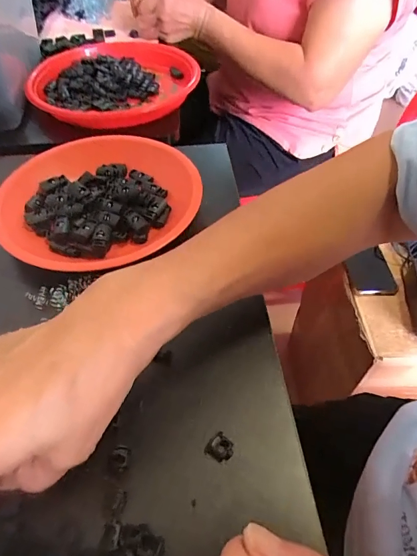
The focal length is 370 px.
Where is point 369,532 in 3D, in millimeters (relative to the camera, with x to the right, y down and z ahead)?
(129, 204, 299)

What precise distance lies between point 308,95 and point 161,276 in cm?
57.4

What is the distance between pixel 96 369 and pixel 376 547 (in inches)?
10.28

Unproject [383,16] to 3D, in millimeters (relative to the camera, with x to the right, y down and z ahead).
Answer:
(281, -420, 600)

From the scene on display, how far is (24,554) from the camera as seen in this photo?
19.8 cm

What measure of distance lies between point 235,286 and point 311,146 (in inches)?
24.92

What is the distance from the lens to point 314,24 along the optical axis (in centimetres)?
55.8

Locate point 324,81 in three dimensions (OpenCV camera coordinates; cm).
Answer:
(20.8, -35.2, 67.1)

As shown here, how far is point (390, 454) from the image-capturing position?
0.319 meters

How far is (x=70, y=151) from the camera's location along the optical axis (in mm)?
411

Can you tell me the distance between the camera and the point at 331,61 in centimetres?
63.7

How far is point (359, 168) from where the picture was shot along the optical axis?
251 mm

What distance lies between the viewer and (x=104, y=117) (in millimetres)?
484

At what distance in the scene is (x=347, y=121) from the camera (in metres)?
0.760

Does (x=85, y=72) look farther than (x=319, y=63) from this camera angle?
No

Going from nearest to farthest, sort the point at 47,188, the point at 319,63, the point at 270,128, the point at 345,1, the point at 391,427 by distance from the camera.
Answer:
the point at 391,427 < the point at 47,188 < the point at 345,1 < the point at 319,63 < the point at 270,128

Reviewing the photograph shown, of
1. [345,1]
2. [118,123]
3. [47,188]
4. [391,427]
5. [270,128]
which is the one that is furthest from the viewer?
[270,128]

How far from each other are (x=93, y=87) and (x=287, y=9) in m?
0.372

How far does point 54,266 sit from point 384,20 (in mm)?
654

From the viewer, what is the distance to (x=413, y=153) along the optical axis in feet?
0.782

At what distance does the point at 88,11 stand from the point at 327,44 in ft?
1.761

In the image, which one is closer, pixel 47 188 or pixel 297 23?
pixel 47 188

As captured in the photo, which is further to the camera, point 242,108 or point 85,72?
point 242,108
